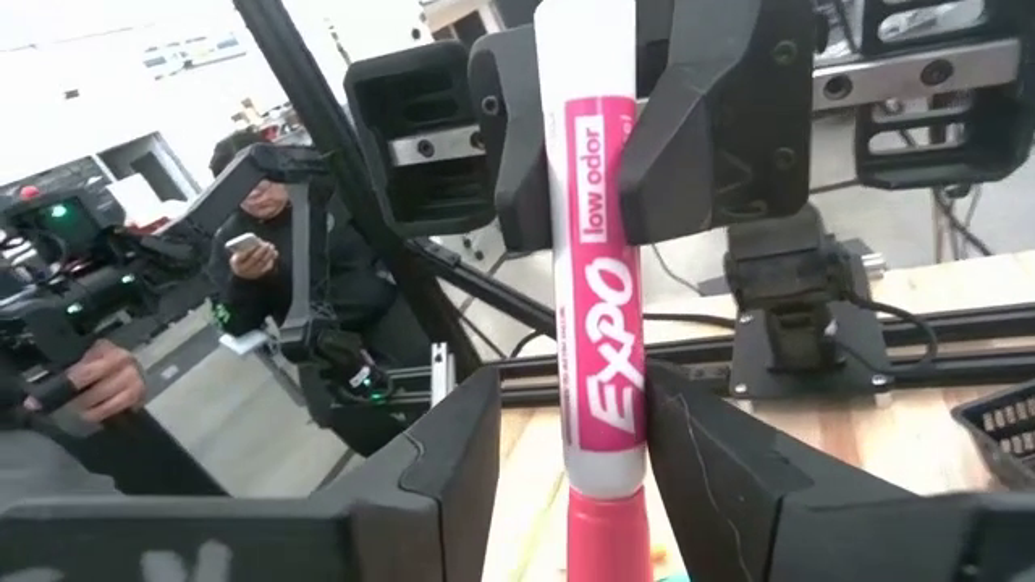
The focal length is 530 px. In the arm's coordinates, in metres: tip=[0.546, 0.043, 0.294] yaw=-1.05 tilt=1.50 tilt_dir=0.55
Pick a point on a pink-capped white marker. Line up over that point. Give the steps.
Pink-capped white marker: at (599, 325)
Going straight down, the gripper lands at: (570, 382)
Error right in the image ≈ 0.009 m
Error up in the image ≈ -0.008 m (as if seen from straight overhead; perspective puts the point's pixel above the landing spot)
Image right, in the arm's axes = (cos(yaw), sin(yaw)) = (cos(-1.05), sin(-1.05)) = (0.498, -0.867)
Image up, in the arm's axes = (-sin(yaw), cos(yaw)) = (0.867, 0.498)
Move = error right × image right + error up × image up = 0.009 × (0.498, -0.867) + (-0.008) × (0.867, 0.498) = (-0.002, -0.012) m
Target = tip + move = (0.546, 0.043) + (-0.002, -0.012) = (0.544, 0.031) m
Distance to move = √((-0.002)² + (-0.012)²) = 0.012 m
Lined up before moving (within 0.02 m)? 0.012 < 0.02, so yes
